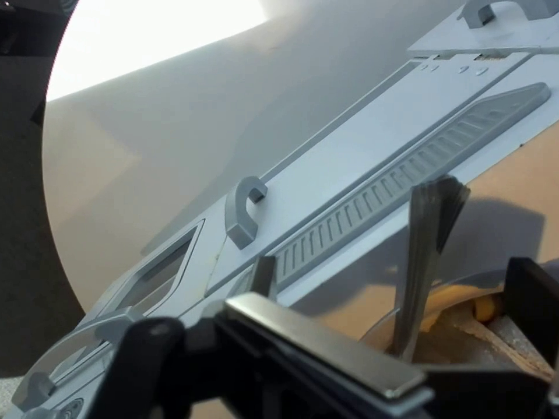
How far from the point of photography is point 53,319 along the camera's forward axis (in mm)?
1631

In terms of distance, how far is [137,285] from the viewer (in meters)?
0.524

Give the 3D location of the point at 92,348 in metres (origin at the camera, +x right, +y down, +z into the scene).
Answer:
(-0.136, 0.102, 0.324)

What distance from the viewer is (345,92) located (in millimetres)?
576

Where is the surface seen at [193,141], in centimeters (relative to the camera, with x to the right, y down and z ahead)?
(-11.9, -9.6, 61.0)

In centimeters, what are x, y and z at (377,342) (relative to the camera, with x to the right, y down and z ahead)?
(4.2, 5.7, 18.0)

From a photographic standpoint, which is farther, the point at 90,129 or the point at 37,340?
the point at 37,340

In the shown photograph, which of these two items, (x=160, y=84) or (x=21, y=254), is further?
(x=21, y=254)

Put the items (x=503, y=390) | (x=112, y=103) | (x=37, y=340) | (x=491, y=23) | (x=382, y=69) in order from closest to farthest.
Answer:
(x=503, y=390) < (x=491, y=23) < (x=382, y=69) < (x=112, y=103) < (x=37, y=340)

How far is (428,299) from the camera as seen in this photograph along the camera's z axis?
0.566ft

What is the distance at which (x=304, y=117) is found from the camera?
59.1 cm

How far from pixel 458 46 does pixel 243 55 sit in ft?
1.003

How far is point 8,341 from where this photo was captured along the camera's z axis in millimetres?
1671

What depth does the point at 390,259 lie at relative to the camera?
0.168m

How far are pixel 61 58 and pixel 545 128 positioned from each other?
605 mm

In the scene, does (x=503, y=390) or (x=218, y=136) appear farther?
(x=218, y=136)

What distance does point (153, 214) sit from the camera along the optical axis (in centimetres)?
64.9

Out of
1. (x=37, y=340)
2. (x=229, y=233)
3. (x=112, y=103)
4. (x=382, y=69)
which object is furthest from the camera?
(x=37, y=340)

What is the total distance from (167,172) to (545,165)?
1.774 ft

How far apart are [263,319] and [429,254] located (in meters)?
0.076

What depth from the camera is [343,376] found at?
0.257 ft

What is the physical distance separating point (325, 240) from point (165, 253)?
37.0cm

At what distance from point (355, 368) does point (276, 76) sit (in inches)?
21.15
